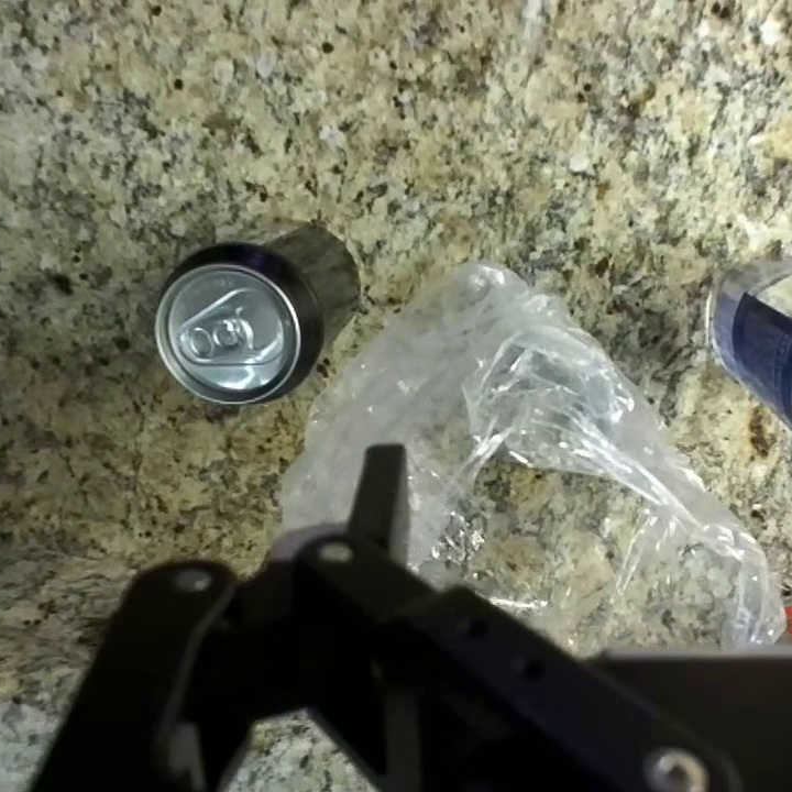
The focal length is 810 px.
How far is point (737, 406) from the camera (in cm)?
43.7
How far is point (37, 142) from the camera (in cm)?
39.9
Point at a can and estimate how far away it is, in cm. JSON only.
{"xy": [257, 300], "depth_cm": 30.0}
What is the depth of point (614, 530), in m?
0.458
